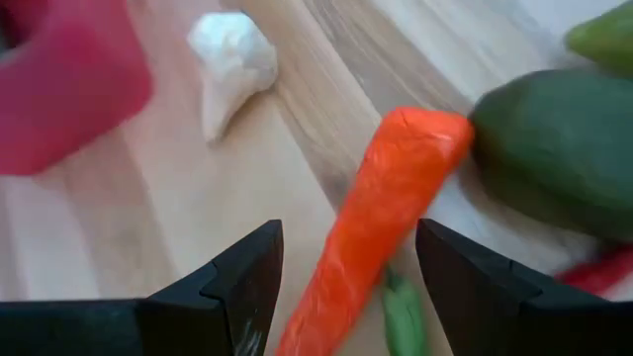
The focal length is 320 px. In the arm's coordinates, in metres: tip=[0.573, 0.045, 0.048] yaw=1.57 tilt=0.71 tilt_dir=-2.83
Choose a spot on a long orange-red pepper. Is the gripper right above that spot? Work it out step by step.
Long orange-red pepper: pixel (381, 214)
Where the gripper would land: (359, 239)
Error right in the picture ≈ 0.008 m
Error up in the picture ≈ 0.009 m
Picture right, in the arm's axes = (cos(yaw), sin(yaw)) = (cos(1.57), sin(1.57)) = (0.001, 1.000)
Picture up, in the arm's axes = (-sin(yaw), cos(yaw)) = (-1.000, 0.001)
Move = error right × picture right + error up × picture up = 0.008 × (0.001, 1.000) + 0.009 × (-1.000, 0.001) = (-0.009, 0.008) m
Goal = tip + move = (0.573, 0.045) + (-0.009, 0.008) = (0.564, 0.053) m
Length of the move = √((-0.009)² + 0.008²) = 0.012 m
Lined up (within 0.02 m)? 0.012 < 0.02, so yes
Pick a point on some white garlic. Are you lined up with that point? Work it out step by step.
White garlic: pixel (232, 59)
Where the gripper would land: (359, 239)
Error right in the picture ≈ -0.056 m
Error up in the picture ≈ 0.084 m
Picture right, in the arm's axes = (cos(yaw), sin(yaw)) = (cos(1.57), sin(1.57)) = (0.001, 1.000)
Picture up, in the arm's axes = (-sin(yaw), cos(yaw)) = (-1.000, 0.001)
Move = error right × picture right + error up × picture up = -0.056 × (0.001, 1.000) + 0.084 × (-1.000, 0.001) = (-0.084, -0.056) m
Goal = tip + move = (0.573, 0.045) + (-0.084, -0.056) = (0.489, -0.011) m
Length of the move = √((-0.084)² + (-0.056)²) = 0.101 m
Lined up (within 0.02 m)? 0.101 ≥ 0.02, so no
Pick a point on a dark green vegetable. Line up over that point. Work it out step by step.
Dark green vegetable: pixel (554, 148)
Where the gripper would land: (359, 239)
Error right in the picture ≈ 0.066 m
Error up in the picture ≈ 0.026 m
Picture right, in the arm's axes = (cos(yaw), sin(yaw)) = (cos(1.57), sin(1.57)) = (0.001, 1.000)
Picture up, in the arm's axes = (-sin(yaw), cos(yaw)) = (-1.000, 0.001)
Move = error right × picture right + error up × picture up = 0.066 × (0.001, 1.000) + 0.026 × (-1.000, 0.001) = (-0.026, 0.066) m
Goal = tip + move = (0.573, 0.045) + (-0.026, 0.066) = (0.547, 0.111) m
Length of the move = √((-0.026)² + 0.066²) = 0.071 m
Lined up before moving (within 0.02 m)? 0.071 ≥ 0.02, so no
